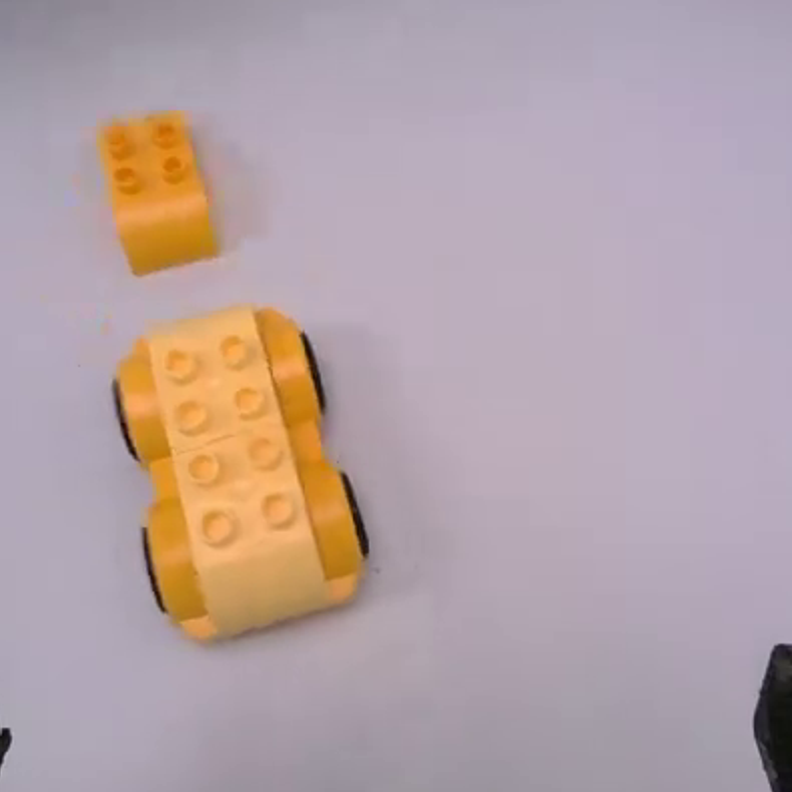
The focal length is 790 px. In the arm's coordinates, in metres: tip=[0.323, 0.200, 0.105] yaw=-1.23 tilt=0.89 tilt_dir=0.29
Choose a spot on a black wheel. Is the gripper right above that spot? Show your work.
Black wheel: at (361, 538)
Spot straight below the gripper: (348, 738)
Offset right in the image ≈ 0.003 m
Offset up in the image ≈ 0.051 m
Image right, in the arm's axes = (cos(yaw), sin(yaw)) = (cos(-1.23), sin(-1.23)) = (0.334, -0.942)
Image up, in the arm's axes = (-sin(yaw), cos(yaw)) = (0.942, 0.334)
Move = offset right * image right + offset up * image up = 0.003 * (0.334, -0.942) + 0.051 * (0.942, 0.334) = (0.049, 0.014) m
Goal = tip + move = (0.323, 0.200) + (0.049, 0.014) = (0.372, 0.214) m
Length of the move = sqrt(0.049^2 + 0.014^2) = 0.051 m
Lined up (within 0.02 m)? 0.051 >= 0.02, so no
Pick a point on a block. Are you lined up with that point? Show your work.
Block: at (149, 157)
Spot straight below the gripper: (348, 738)
Offset right in the image ≈ -0.070 m
Offset up in the image ≈ 0.183 m
Image right, in the arm's axes = (cos(yaw), sin(yaw)) = (cos(-1.23), sin(-1.23)) = (0.334, -0.942)
Image up, in the arm's axes = (-sin(yaw), cos(yaw)) = (0.942, 0.334)
Move = offset right * image right + offset up * image up = -0.070 * (0.334, -0.942) + 0.183 * (0.942, 0.334) = (0.149, 0.127) m
Goal = tip + move = (0.323, 0.200) + (0.149, 0.127) = (0.472, 0.327) m
Length of the move = sqrt(0.149^2 + 0.127^2) = 0.196 m
Lined up (within 0.02 m)? 0.196 >= 0.02, so no
